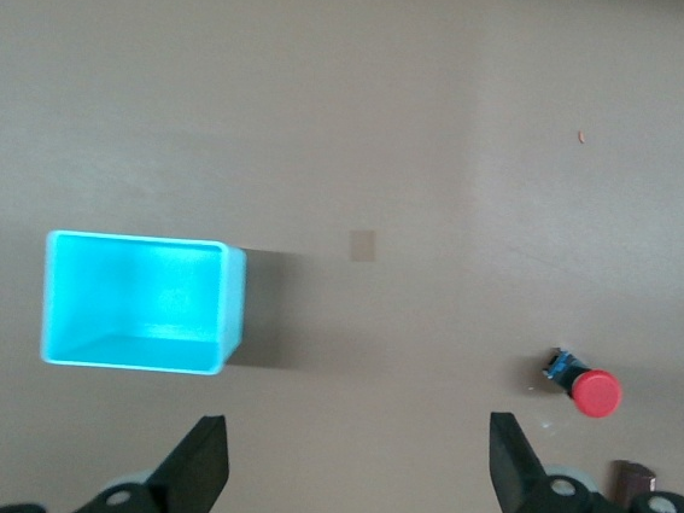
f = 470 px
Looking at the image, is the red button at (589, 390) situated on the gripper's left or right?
Right!
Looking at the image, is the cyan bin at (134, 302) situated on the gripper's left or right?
Left!
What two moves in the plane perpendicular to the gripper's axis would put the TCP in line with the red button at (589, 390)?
The gripper should go 0.167 metres to the right and 0.065 metres down.
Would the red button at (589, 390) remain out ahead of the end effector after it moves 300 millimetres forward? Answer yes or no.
no
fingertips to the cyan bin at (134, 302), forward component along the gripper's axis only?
Looks like 0.281 metres.
